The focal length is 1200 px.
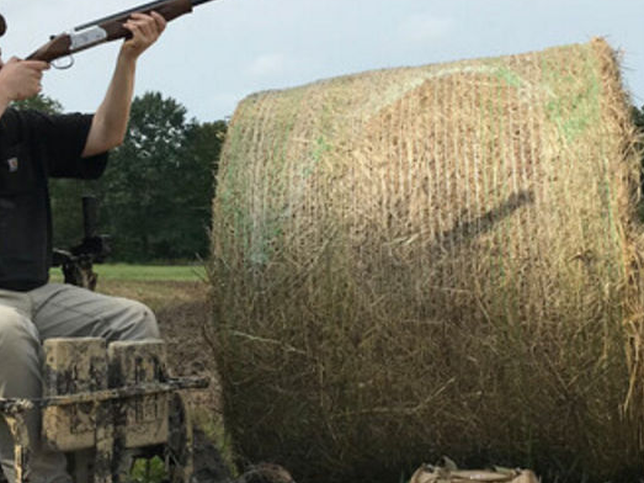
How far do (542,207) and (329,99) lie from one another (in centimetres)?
122

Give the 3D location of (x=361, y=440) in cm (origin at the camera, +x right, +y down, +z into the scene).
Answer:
(17, 84, 510)

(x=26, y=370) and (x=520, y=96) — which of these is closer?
(x=26, y=370)

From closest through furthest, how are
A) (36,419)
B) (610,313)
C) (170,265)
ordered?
1. (36,419)
2. (610,313)
3. (170,265)

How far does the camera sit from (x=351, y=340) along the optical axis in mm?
4968

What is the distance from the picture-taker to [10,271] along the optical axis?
177 inches

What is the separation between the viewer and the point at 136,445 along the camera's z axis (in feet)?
13.6

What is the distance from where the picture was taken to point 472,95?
5225 millimetres

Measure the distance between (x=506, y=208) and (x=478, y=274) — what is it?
0.98 feet

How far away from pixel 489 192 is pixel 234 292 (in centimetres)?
117

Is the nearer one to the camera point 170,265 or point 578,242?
point 578,242

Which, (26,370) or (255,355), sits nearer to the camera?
(26,370)

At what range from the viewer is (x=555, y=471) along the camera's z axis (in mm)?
5098

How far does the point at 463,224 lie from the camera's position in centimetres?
489

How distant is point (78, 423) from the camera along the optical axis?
12.9 feet

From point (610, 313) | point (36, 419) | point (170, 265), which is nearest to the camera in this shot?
point (36, 419)

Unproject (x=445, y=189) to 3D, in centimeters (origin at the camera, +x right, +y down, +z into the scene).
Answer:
(51, -22, 497)

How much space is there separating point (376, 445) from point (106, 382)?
146 cm

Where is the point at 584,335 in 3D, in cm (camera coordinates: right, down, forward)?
(104, 37, 471)

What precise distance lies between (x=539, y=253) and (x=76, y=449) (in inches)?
76.7

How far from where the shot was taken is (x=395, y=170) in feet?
16.6

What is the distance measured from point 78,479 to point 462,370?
1.62m

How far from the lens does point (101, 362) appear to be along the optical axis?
13.2 feet
